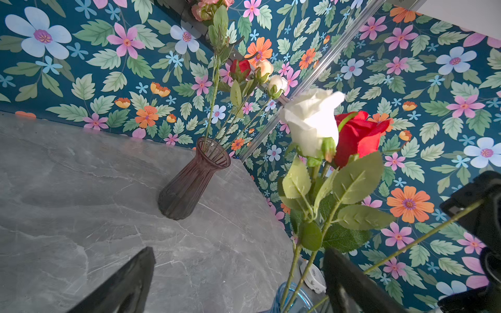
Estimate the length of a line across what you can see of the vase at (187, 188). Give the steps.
Physical span ≈ 23.0 cm
Edges: (167, 217), (219, 144)
Span in pixels = √((219 − 167)² + (217 − 144)²) = 90 px
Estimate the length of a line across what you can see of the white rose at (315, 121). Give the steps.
Physical span ≈ 5.1 cm
Edges: (279, 116), (337, 125)
Span in pixels = √((337 − 279)² + (125 − 116)²) = 59 px
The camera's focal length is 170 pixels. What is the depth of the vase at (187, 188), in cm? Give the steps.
Distance = focal length × physical span ÷ span in pixels = 170 × 23.0 ÷ 90 = 43.4 cm
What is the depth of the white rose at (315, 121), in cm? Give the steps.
Distance = focal length × physical span ÷ span in pixels = 170 × 5.1 ÷ 59 = 14.7 cm
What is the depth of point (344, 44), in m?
0.828
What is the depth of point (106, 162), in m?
0.464
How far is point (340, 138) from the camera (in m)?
0.181
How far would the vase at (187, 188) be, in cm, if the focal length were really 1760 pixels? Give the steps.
Distance = focal length × physical span ÷ span in pixels = 1760 × 23.0 ÷ 90 = 449.8 cm
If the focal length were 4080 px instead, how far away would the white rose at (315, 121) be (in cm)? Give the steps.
Distance = focal length × physical span ÷ span in pixels = 4080 × 5.1 ÷ 59 = 352.7 cm
